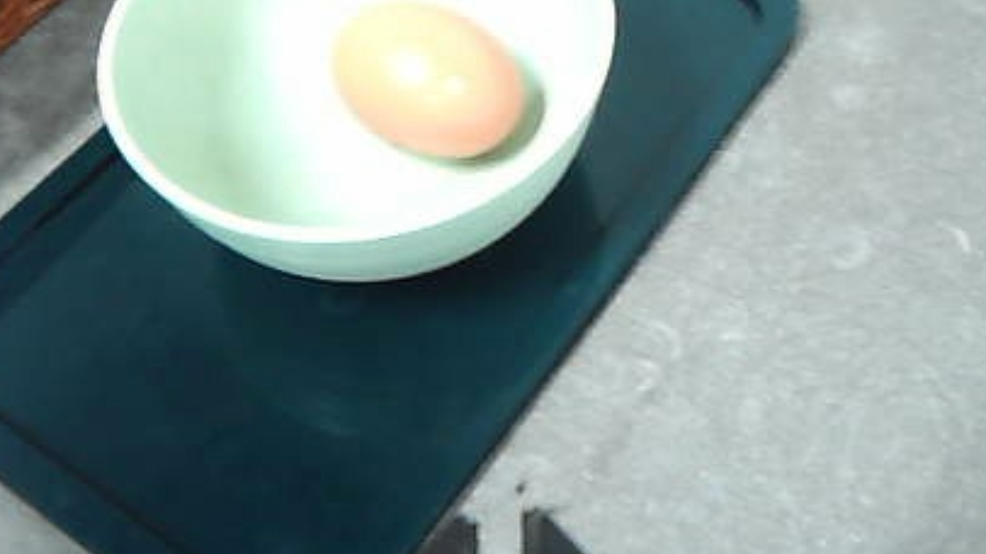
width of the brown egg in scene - 56 millimeters
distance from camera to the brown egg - 295 millimeters
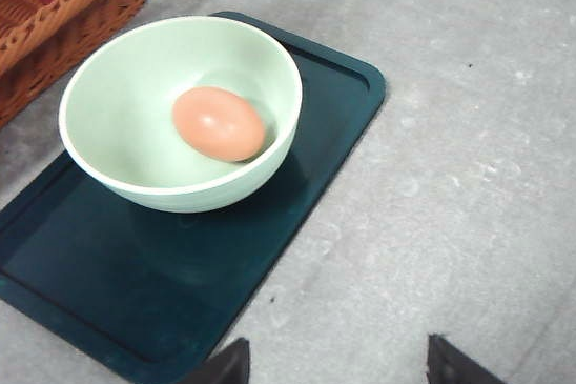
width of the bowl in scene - 134 millimeters
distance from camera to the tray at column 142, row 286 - 276 millimeters
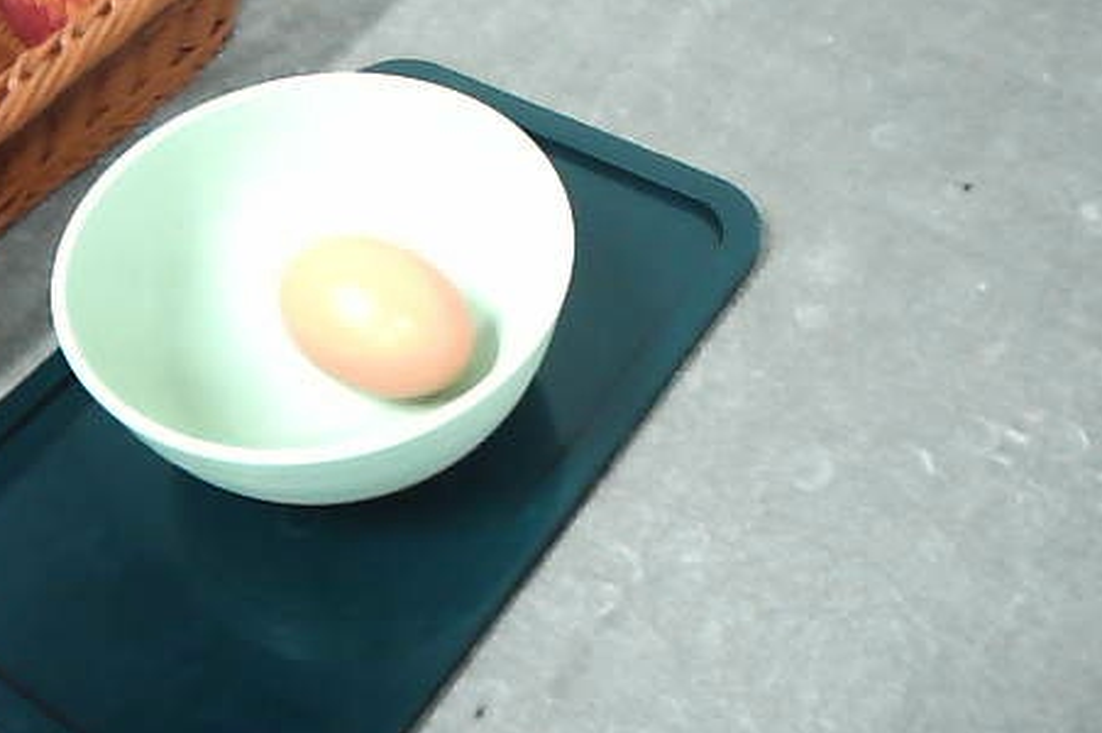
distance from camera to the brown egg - 293 millimeters
